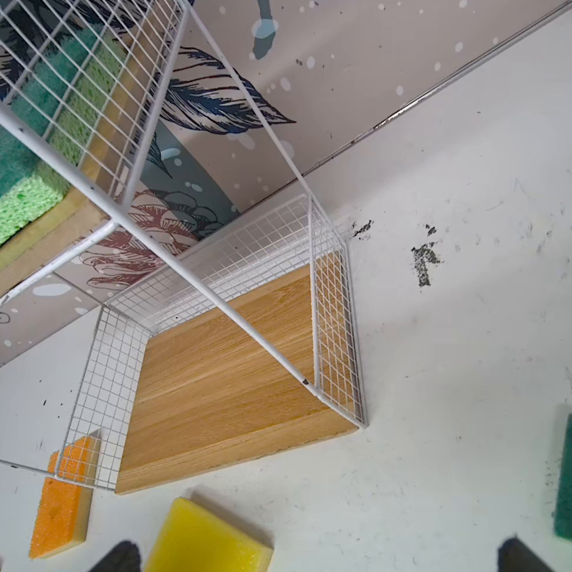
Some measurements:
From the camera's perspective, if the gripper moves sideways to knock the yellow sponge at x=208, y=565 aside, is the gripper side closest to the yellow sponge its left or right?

Left

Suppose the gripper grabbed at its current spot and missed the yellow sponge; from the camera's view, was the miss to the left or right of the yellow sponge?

Right

